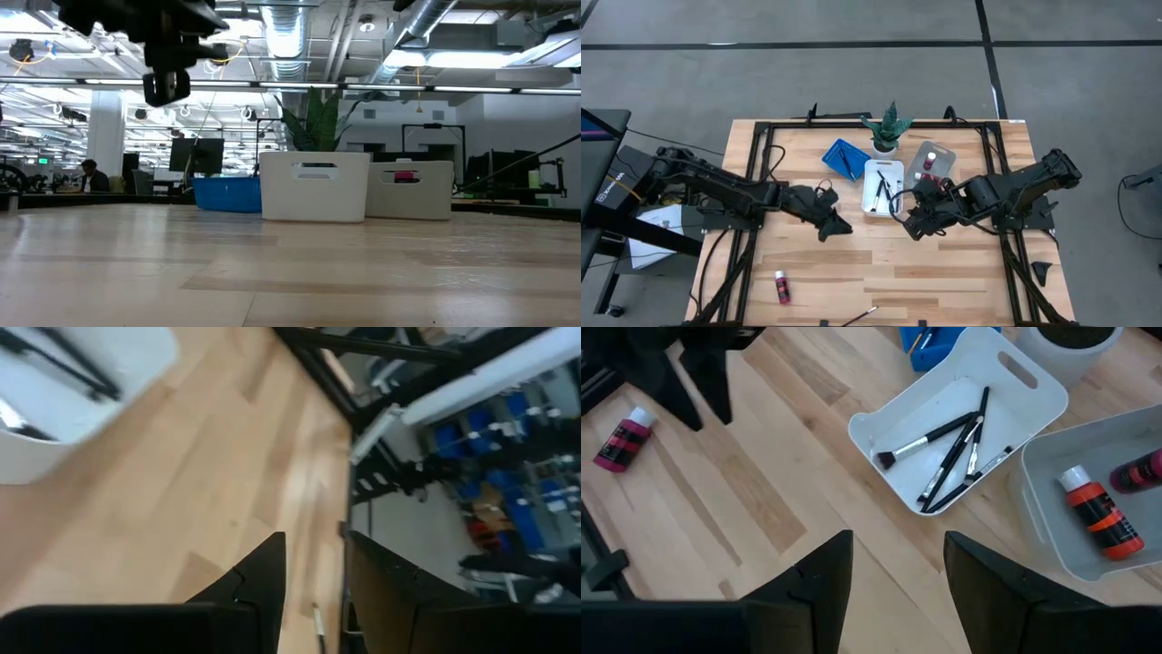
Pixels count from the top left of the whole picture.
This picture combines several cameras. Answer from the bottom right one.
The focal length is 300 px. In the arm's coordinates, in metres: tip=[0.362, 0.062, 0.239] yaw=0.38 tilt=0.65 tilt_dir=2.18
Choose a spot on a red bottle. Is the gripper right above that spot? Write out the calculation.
Red bottle: at (1097, 520)
Spot straight below the gripper: (916, 565)
Offset right in the image ≈ 0.187 m
Offset up in the image ≈ 0.043 m
Image right, in the arm's axes = (cos(yaw), sin(yaw)) = (cos(0.38), sin(0.38)) = (0.929, 0.371)
Image up, in the arm's axes = (-sin(yaw), cos(yaw)) = (-0.371, 0.929)
Move = offset right * image right + offset up * image up = 0.187 * (0.929, 0.371) + 0.043 * (-0.371, 0.929) = (0.158, 0.109) m
Goal = tip + move = (0.362, 0.062) + (0.158, 0.109) = (0.520, 0.171) m
Distance to move = sqrt(0.158^2 + 0.109^2) = 0.192 m
Lined up (within 0.02 m)? 0.192 >= 0.02, so no
